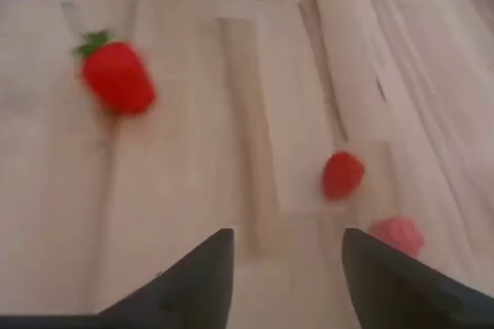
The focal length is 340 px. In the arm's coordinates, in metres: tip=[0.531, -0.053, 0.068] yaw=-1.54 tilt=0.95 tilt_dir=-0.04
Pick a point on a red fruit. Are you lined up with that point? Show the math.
Red fruit: pixel (344, 168)
Spot straight below the gripper: (268, 298)
Offset right in the picture ~ 0.041 m
Offset up in the picture ~ 0.067 m
Picture right, in the arm's axes = (cos(yaw), sin(yaw)) = (cos(-1.54), sin(-1.54)) = (0.031, -1.000)
Picture up, in the arm's axes = (-sin(yaw), cos(yaw)) = (1.000, 0.031)
Move = offset right * picture right + offset up * picture up = 0.041 * (0.031, -1.000) + 0.067 * (1.000, 0.031) = (0.068, -0.039) m
New position = tip + move = (0.531, -0.053) + (0.068, -0.039) = (0.599, -0.092) m
Length of the move = sqrt(0.068**2 + (-0.039)**2) = 0.078 m
Lined up (within 0.02 m)? 0.078 >= 0.02, so no
